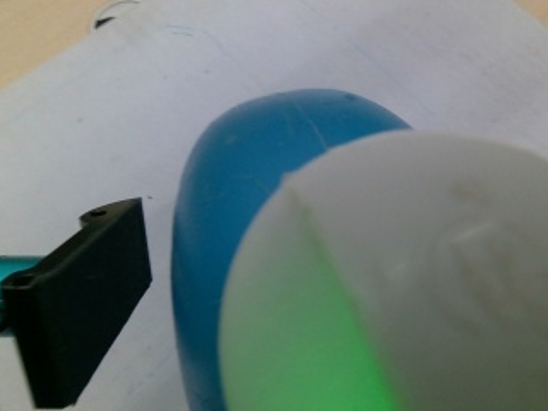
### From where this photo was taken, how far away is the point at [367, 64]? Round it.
about 26 cm

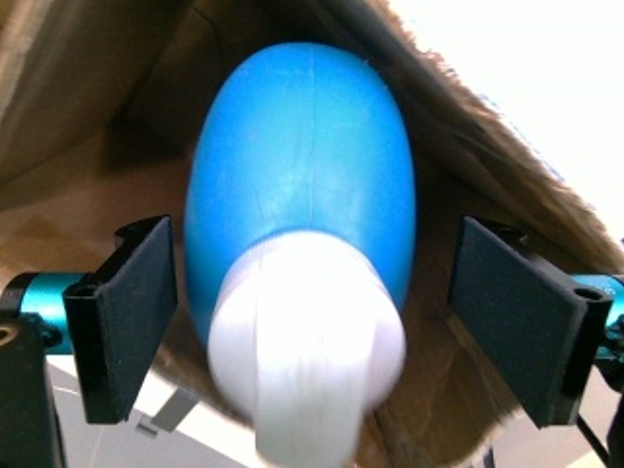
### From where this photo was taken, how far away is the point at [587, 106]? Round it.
about 26 cm

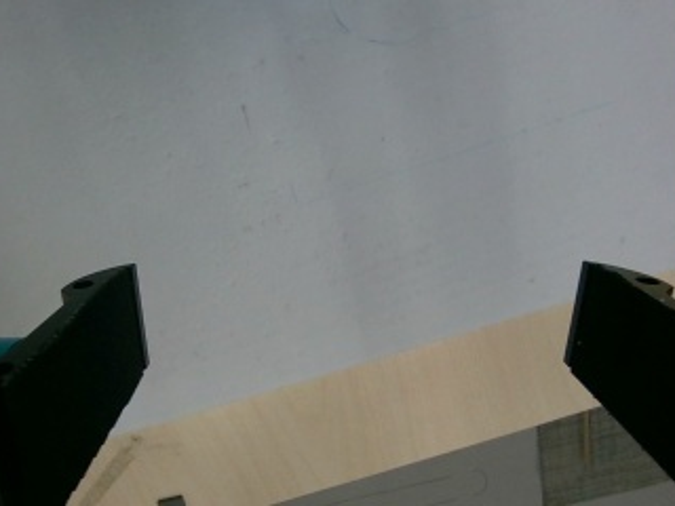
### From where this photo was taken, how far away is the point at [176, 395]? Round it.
about 31 cm

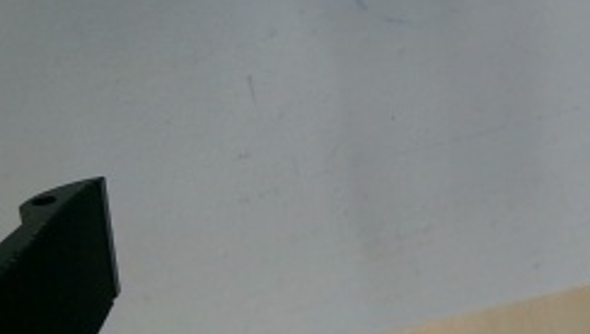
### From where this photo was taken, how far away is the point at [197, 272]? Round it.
about 33 cm

